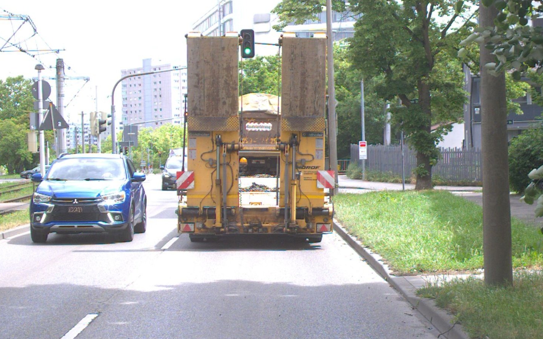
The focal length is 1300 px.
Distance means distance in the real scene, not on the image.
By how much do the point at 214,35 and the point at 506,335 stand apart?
1179cm

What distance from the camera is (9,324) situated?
38.7 feet

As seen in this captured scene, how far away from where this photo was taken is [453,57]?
43.5 metres

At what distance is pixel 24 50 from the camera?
5134cm

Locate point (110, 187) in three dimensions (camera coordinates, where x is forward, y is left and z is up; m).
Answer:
(23.01, 2.85, -0.32)

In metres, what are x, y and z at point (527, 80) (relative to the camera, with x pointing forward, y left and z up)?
(10.31, -2.03, 0.70)

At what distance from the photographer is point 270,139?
104ft

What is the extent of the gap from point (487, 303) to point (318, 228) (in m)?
9.63

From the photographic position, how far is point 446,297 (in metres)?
12.5

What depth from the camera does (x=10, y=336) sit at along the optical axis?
11202 mm

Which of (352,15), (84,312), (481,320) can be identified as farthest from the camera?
(352,15)

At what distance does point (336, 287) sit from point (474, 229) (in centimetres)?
542

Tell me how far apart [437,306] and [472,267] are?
3.61 metres

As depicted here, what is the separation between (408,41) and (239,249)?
23.3 metres

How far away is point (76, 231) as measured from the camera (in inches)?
921

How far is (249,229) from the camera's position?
2072 cm

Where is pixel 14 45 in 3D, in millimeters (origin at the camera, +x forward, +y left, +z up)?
(51206, 10119, 4846)

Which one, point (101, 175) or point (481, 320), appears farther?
point (101, 175)

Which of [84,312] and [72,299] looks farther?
[72,299]

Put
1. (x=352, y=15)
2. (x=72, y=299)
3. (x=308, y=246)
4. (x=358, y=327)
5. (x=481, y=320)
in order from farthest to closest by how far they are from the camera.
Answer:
(x=352, y=15) > (x=308, y=246) > (x=72, y=299) > (x=358, y=327) > (x=481, y=320)

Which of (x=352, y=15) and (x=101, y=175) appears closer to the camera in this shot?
(x=101, y=175)

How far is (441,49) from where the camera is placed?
146ft

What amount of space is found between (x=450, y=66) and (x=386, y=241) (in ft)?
79.7
